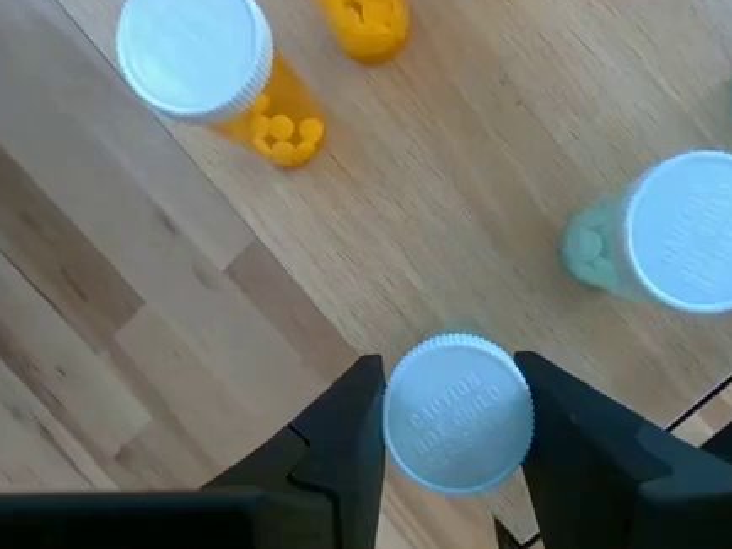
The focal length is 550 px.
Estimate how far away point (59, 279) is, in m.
0.310
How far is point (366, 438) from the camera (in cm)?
7.8
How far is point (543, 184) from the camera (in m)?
0.148
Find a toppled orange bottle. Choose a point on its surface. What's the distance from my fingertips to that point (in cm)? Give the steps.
Where the fingertips would meet: at (454, 375), depth ≈ 10.9 cm
Toppled orange bottle: at (363, 2), depth ≈ 13.8 cm
Forward = object depth - fingertip depth = 13.8 - 10.9 = 2.9 cm
Right of the fingertips ≈ -2.0 cm
Down from the fingertips ≈ -8.9 cm
Distance = sqrt(forward^2 + right^2 + down^2) = sqrt(2.9^2 + (-2.0)^2 + (-8.9)^2) = 9.6 cm
